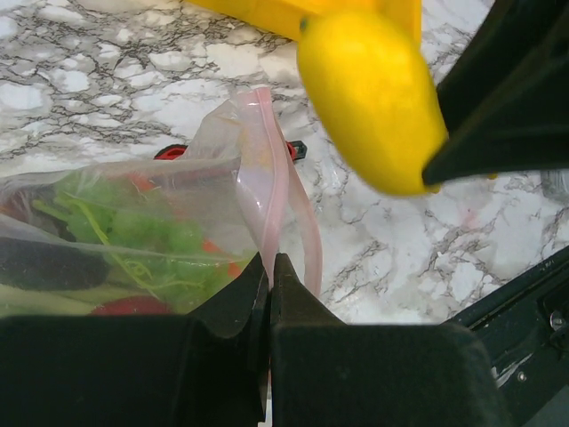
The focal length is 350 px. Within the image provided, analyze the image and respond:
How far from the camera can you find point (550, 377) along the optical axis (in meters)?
0.442

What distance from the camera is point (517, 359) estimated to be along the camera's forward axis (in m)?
0.430

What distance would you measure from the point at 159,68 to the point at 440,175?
0.294m

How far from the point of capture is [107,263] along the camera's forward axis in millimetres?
262

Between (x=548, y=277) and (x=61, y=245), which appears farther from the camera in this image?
(x=548, y=277)

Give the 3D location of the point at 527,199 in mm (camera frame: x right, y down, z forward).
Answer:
(349, -26, 499)

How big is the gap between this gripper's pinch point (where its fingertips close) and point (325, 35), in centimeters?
10.8

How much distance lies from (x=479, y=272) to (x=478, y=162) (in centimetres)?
31.1

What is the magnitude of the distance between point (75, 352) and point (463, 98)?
0.731ft

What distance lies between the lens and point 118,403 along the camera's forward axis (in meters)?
0.028

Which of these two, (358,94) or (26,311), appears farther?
(26,311)

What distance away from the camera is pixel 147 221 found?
0.819 feet

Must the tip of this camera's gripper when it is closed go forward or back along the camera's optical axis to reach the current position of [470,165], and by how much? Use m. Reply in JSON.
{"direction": "forward", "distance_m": 0.034}

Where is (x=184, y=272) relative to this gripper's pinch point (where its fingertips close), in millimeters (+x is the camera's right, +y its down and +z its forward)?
(-69, 22, 108)

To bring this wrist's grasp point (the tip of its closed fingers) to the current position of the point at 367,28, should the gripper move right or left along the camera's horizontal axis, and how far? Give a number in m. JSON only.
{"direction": "right", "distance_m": 0.044}

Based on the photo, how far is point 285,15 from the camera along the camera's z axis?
364 millimetres

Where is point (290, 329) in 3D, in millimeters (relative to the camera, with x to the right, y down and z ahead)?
(0, 10, 32)

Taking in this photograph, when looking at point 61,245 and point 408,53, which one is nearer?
point 408,53

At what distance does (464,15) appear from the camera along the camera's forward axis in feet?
1.749

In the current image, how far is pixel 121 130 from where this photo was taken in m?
0.322

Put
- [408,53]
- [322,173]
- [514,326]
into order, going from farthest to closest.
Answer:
[514,326] > [322,173] > [408,53]

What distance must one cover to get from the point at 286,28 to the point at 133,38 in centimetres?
16.2

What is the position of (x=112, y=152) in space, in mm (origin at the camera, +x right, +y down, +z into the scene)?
(-159, -59, 315)

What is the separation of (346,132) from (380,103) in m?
0.022

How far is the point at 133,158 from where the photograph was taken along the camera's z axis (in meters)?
0.321

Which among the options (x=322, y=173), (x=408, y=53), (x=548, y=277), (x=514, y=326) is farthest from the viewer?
(x=548, y=277)

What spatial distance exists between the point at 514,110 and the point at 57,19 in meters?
0.383
